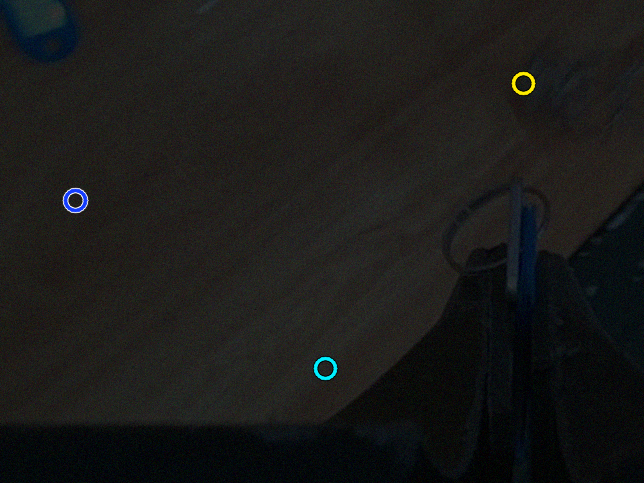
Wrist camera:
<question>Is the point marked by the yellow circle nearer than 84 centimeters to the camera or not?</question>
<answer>Yes.</answer>
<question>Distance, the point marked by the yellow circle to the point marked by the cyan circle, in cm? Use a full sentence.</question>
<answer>The distance separating the point marked by the yellow circle and the point marked by the cyan circle is roughly 17.2 centimeters.</answer>
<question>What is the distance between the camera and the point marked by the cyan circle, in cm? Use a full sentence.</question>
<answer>In camera coordinates, the point marked by the cyan circle has a depth of 40.9 centimeters.</answer>
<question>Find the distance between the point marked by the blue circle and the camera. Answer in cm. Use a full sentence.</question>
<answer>Along the camera's viewing axis, the point marked by the blue circle is 36.2 centimeters out.</answer>
